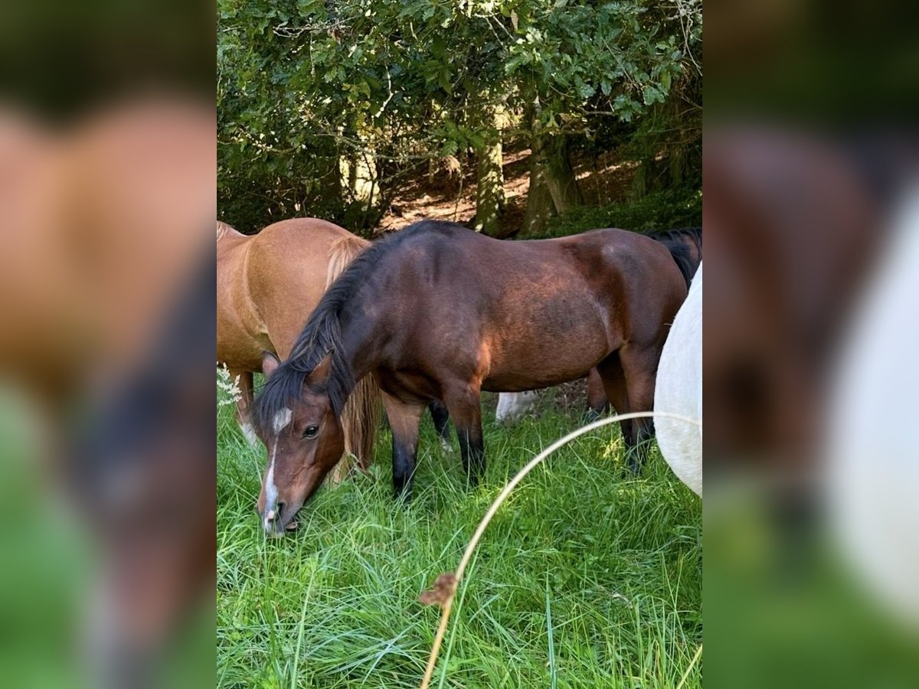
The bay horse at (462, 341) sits 4.45 m from the camera.
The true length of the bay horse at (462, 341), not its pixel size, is 1.98 m.
